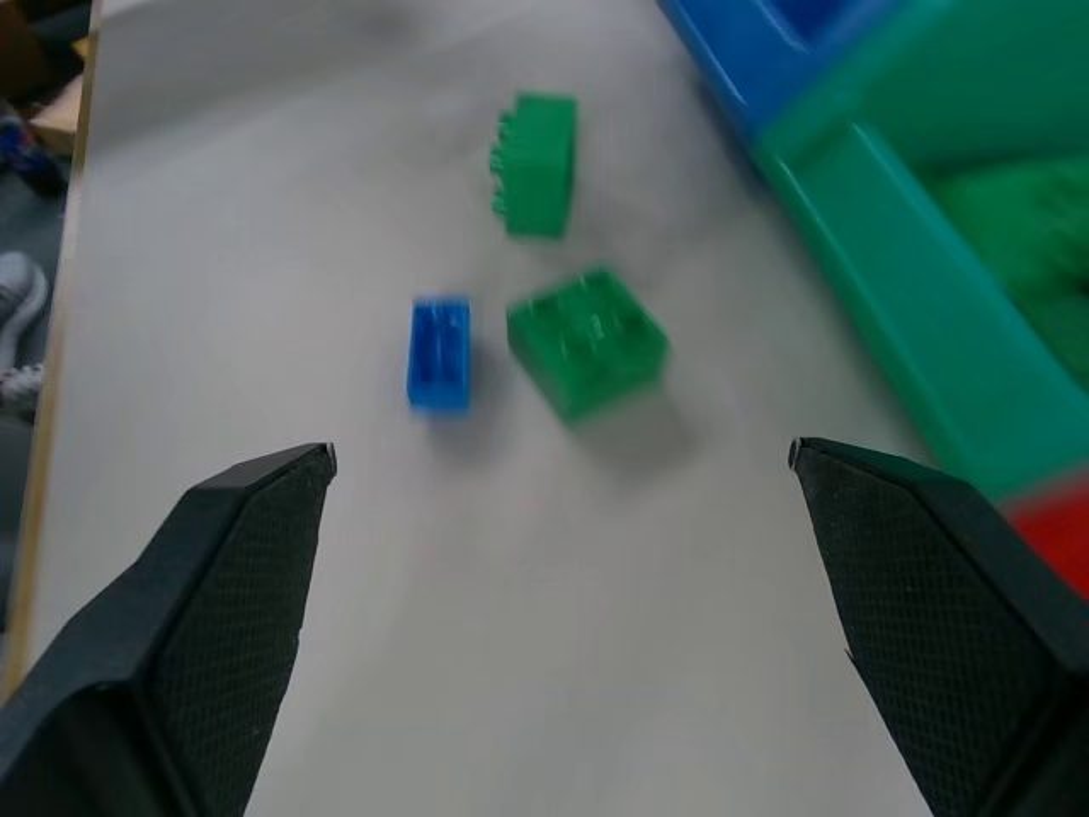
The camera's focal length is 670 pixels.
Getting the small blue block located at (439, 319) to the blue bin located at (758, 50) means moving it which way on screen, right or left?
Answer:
right
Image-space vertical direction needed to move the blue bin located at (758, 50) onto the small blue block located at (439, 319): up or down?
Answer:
down
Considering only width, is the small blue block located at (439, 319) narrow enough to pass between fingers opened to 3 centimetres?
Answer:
yes
